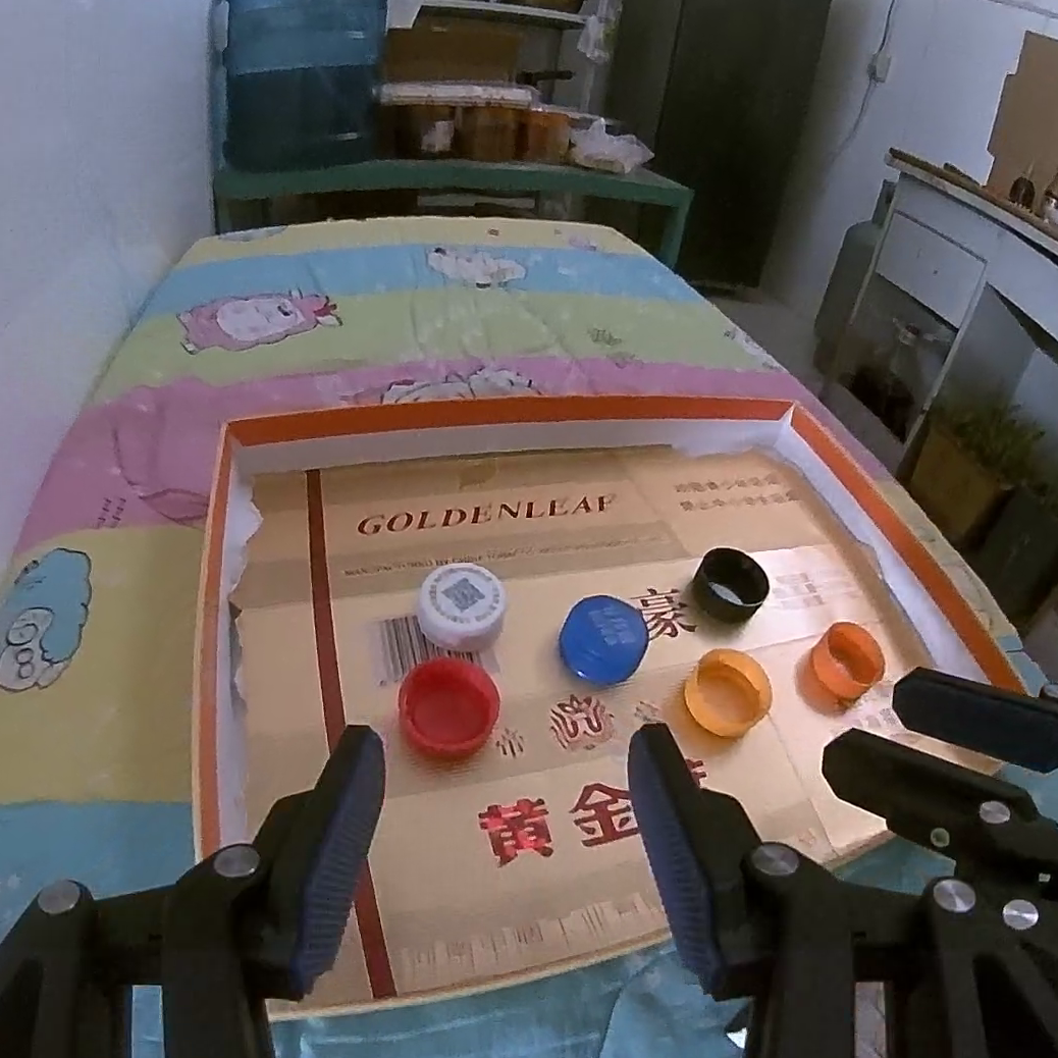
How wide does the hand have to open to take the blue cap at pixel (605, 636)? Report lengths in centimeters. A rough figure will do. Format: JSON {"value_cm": 3}
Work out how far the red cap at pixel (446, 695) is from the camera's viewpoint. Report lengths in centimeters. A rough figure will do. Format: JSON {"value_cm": 19}
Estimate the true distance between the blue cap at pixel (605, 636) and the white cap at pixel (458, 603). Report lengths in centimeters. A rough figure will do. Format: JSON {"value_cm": 5}
